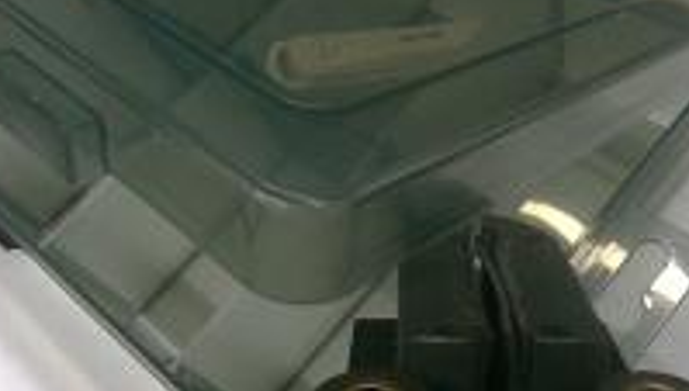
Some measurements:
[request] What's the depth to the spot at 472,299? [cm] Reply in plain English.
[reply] The spot at 472,299 sits about 8.8 cm away.
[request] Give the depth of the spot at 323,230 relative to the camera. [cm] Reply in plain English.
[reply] 10.2 cm or so.
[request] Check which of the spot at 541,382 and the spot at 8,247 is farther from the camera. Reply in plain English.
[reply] The spot at 8,247 is farther.
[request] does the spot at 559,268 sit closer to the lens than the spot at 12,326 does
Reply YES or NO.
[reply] YES
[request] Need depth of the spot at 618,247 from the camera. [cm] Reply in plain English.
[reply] I'd say 14.0 cm.
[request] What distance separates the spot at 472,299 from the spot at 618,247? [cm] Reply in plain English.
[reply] That's roughly 6.4 cm.
